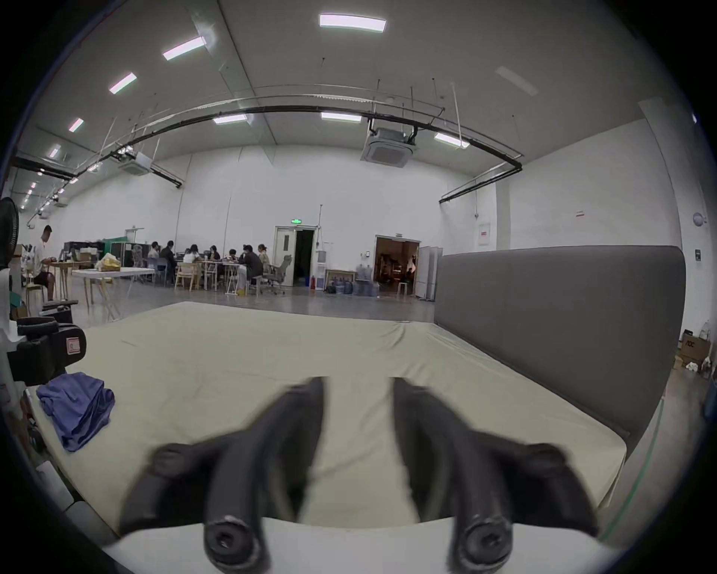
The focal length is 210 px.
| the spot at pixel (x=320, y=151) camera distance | 669.1 cm |
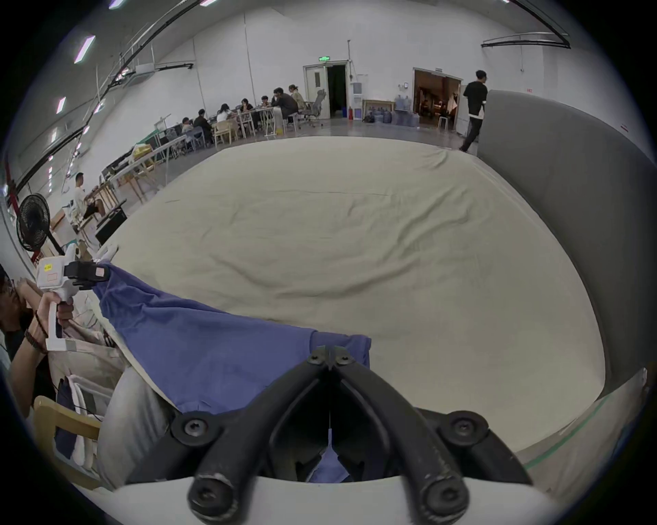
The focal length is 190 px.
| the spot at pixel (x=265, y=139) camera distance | 385.3 cm |
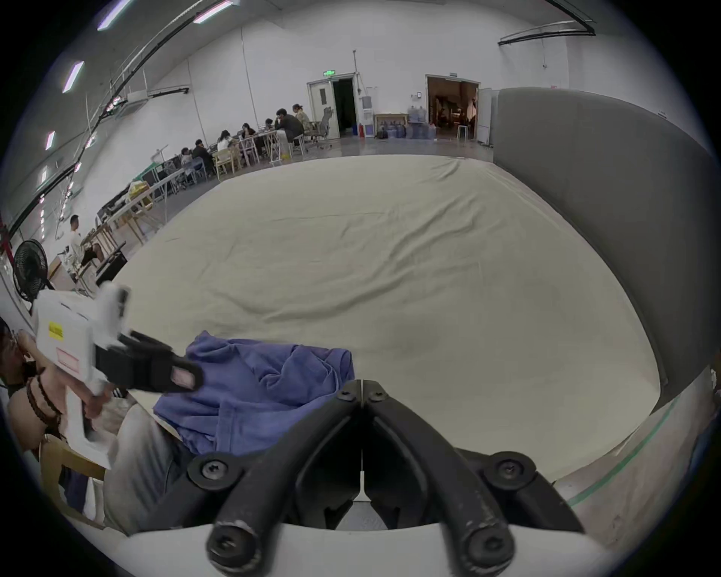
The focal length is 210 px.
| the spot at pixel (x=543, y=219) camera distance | 51.3 cm |
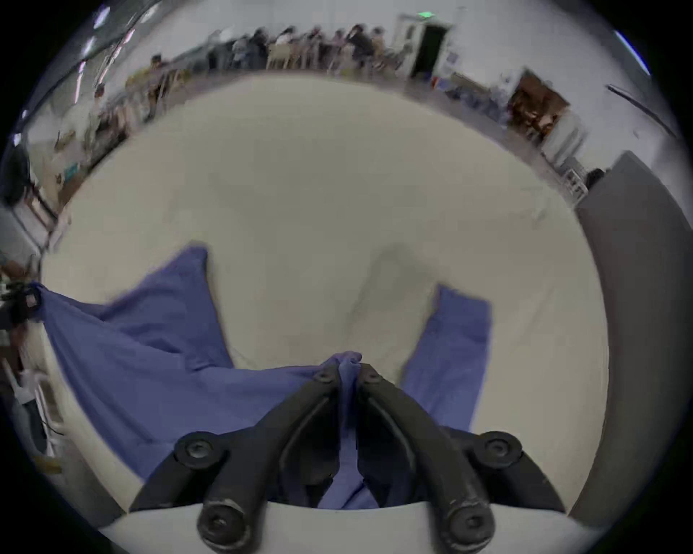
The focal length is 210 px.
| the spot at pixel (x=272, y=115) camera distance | 41.3 cm |
